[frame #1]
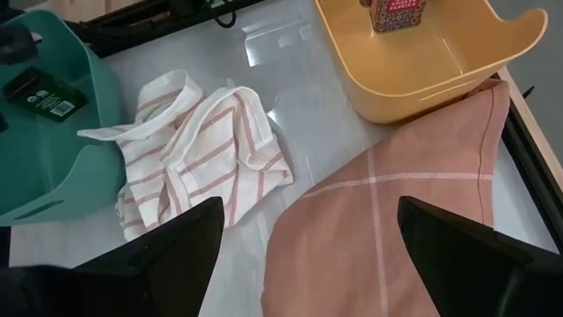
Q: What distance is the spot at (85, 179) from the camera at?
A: 32.9 cm
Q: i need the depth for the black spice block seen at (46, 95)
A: 43.1 cm
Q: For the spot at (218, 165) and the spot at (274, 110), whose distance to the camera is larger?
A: the spot at (274, 110)
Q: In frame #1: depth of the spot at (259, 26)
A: 45.9 cm
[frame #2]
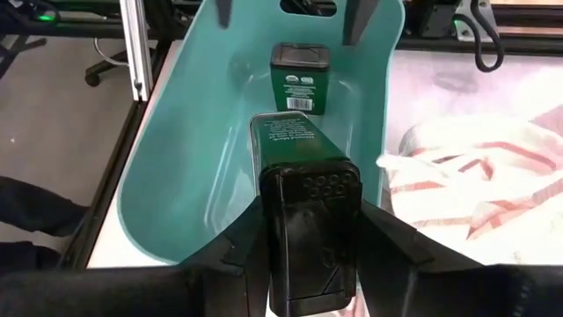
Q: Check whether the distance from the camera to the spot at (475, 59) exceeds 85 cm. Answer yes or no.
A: no
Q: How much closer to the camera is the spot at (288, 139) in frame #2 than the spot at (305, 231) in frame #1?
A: 21.9 cm
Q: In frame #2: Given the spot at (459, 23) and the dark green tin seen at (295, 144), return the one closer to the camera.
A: the dark green tin seen at (295, 144)
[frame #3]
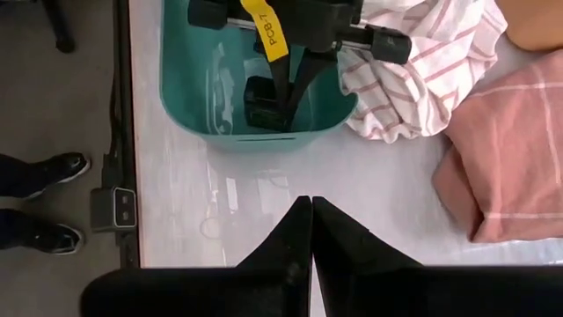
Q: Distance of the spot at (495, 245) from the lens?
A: 37.7 cm
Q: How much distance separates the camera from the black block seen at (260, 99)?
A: 31.4 cm
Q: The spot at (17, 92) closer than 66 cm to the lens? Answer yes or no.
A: no
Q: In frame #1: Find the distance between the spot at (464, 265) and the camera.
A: 7.2 cm
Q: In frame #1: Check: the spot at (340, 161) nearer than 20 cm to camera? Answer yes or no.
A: no
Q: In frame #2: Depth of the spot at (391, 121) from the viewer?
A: 34.1 cm
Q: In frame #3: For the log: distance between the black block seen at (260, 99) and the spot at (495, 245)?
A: 36.2 cm
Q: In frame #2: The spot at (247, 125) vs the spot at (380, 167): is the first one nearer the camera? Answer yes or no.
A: no
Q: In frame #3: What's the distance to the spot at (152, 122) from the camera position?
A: 37.9 cm
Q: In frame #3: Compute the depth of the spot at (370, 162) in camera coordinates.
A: 38.9 cm
